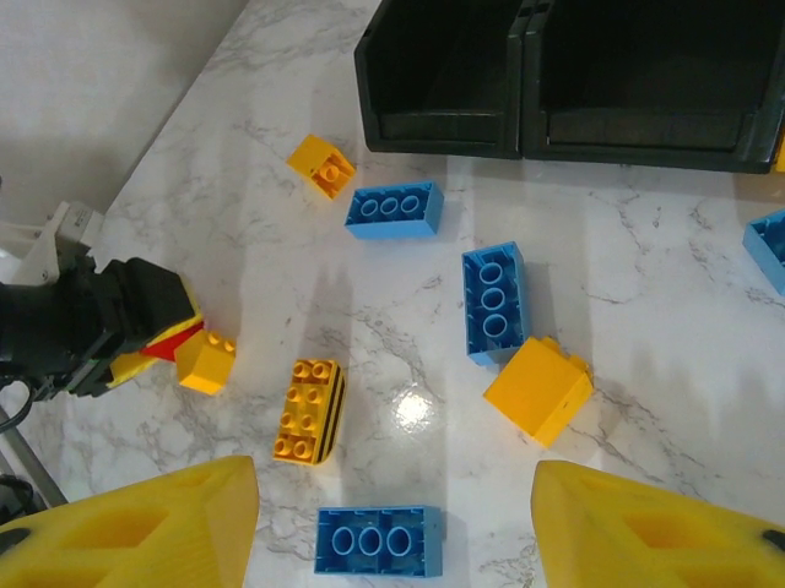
- Which way in the image would the yellow lego at <543, 385> need to slide to cover the small blue brick at <390, 539>, left or right?
- Left
- Plotting raw top-origin pixel (x, y) centers on a standard y-up chart, which point sits nearer the chart's bottom, the small blue lego at <494, 272> or the small blue brick at <390, 539>?
- The small blue lego
- A horizontal scan of the image sees the yellow lego at <543, 385> before the small blue brick at <390, 539>. At which edge, left or right, does the scan finish?
- Left
- Would the yellow lego at <543, 385> have a smaller row number than the small blue brick at <390, 539> in an image array where row 0 is the top?
- Yes
